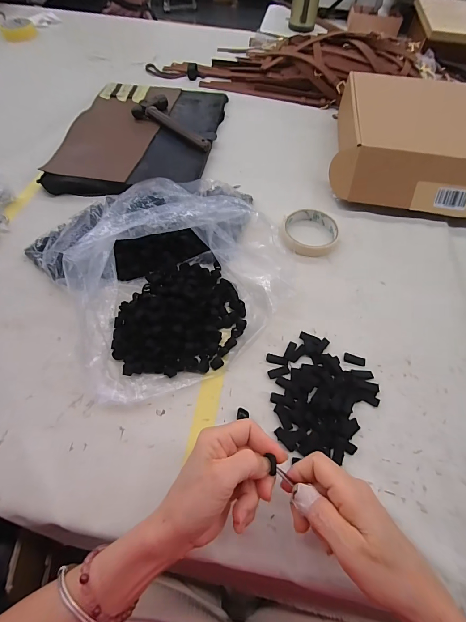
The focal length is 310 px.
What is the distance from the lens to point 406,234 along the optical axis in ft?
1.624

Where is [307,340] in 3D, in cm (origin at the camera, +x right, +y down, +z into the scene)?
(9.3, 3.6, 38.2)

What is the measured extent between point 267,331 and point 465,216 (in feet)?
1.302

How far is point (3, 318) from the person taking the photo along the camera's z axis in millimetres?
389

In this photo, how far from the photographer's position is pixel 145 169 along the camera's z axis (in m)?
0.539

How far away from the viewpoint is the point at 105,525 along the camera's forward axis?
0.914 ft

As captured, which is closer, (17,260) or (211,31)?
(17,260)

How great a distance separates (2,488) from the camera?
0.961 feet

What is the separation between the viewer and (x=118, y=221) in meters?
0.316

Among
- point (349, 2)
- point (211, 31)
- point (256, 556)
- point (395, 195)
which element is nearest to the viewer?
point (256, 556)

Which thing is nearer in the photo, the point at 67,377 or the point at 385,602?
the point at 385,602

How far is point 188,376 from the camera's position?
1.171 feet

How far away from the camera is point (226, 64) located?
784mm

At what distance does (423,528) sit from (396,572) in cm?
12.6

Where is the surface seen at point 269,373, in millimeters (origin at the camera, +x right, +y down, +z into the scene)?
(43, 74, 363)

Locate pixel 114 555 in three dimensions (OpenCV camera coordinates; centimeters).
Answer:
(-8.8, 18.2, 22.9)

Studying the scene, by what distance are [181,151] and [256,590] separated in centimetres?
67.1

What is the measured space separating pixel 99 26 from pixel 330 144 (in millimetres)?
837

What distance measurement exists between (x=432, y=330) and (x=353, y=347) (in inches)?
4.61

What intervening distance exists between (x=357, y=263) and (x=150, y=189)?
1.001ft

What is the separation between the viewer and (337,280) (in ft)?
1.458

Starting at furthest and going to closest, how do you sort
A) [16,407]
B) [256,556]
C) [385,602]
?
1. [16,407]
2. [256,556]
3. [385,602]

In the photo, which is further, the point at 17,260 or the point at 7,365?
the point at 17,260
